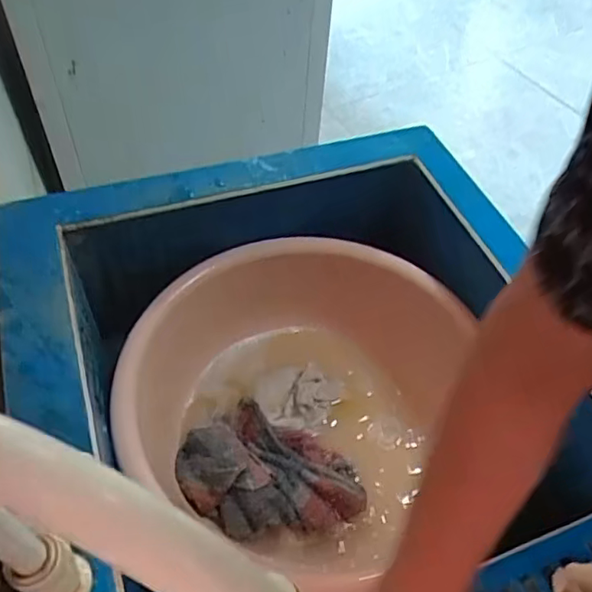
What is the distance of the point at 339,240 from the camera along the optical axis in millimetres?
693

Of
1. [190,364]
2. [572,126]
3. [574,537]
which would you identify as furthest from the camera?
[572,126]

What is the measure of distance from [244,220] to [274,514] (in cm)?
31.6

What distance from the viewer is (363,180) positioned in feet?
2.19

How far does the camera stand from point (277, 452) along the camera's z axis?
0.64m

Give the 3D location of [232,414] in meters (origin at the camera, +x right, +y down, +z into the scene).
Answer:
(-0.074, 0.137, 0.669)

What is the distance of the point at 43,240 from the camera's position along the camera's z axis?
1.829ft

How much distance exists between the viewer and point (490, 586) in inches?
17.51

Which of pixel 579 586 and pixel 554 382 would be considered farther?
pixel 579 586

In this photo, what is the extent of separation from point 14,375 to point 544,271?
406 mm

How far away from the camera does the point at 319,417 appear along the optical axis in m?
0.68

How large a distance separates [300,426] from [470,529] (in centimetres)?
30.7

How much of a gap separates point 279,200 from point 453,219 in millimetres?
217

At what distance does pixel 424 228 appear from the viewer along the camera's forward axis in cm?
70.2

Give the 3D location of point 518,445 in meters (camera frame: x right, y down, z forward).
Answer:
(0.142, 0.096, 0.370)

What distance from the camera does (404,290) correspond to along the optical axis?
706 mm

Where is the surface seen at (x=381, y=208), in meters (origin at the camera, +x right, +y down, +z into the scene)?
(0.101, -0.104, 0.686)

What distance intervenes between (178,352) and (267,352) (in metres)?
0.11

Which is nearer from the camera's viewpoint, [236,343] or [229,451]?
[229,451]

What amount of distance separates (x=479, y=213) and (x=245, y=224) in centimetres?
28.8

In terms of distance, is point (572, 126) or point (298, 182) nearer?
point (298, 182)

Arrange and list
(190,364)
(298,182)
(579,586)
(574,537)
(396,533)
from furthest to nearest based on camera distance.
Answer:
1. (190,364)
2. (298,182)
3. (396,533)
4. (574,537)
5. (579,586)

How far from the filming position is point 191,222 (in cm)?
62.9
